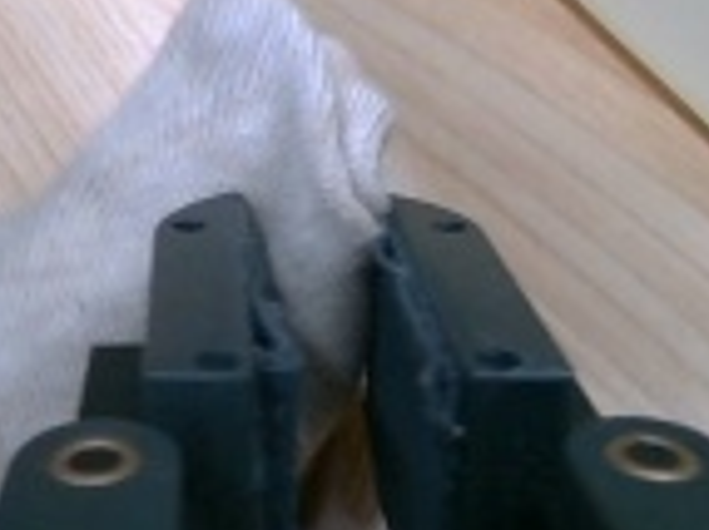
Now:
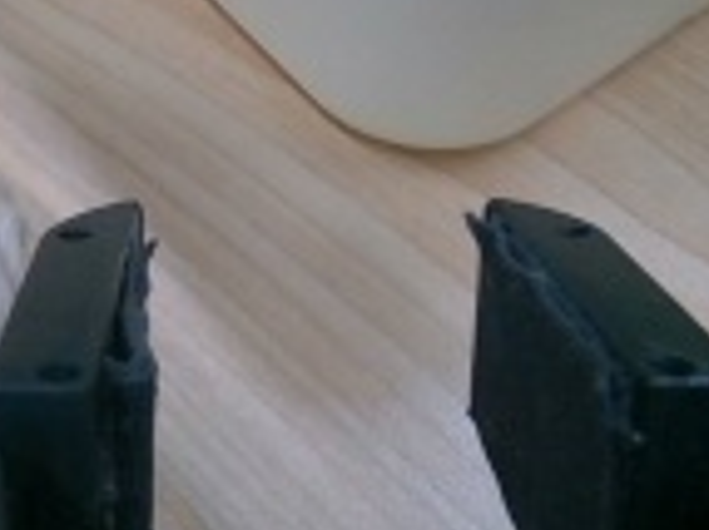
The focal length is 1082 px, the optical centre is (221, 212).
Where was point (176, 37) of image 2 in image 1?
[521, 39]
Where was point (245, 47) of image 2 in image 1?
[607, 55]
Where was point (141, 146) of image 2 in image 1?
[491, 169]
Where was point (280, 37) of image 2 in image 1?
[674, 47]
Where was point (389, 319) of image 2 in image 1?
out of view
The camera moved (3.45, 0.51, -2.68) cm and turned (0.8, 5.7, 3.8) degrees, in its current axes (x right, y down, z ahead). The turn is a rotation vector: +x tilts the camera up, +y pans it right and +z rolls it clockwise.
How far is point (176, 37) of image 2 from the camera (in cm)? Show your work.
Same point in image 1: (521, 39)
Lens distortion: small
Corrected for the turn = (521, 39) rotated by (-0.8, -5.7, -3.8) degrees = (396, 43)
Shift in x = 396 − 176 = 220 px
Pixels from centre = 396 − 221 = 175 px
Depth = (focal length × move right − pixels from centre × move ahead) ÷ shift = (1082 × 3.45 − 175 × (-2.68)) ÷ 220 = (3732.9 − (-469)) ÷ 220 = 4201.9 ÷ 220 = 19.1 cm
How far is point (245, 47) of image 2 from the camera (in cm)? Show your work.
Same point in image 1: (607, 55)
Lens distortion: small
Corrected for the turn = (607, 55) rotated by (-0.8, -5.7, -3.8) degrees = (479, 54)
Shift in x = 479 − 245 = 234 px
Pixels from centre = 479 − 221 = 258 px
Depth = (focal length × move right − pixels from centre × move ahead) ÷ shift = (1082 × 3.45 − 258 × (-2.68)) ÷ 234 = (3732.9 − (-691.44)) ÷ 234 = 4424.34 ÷ 234 = 18.9 cm
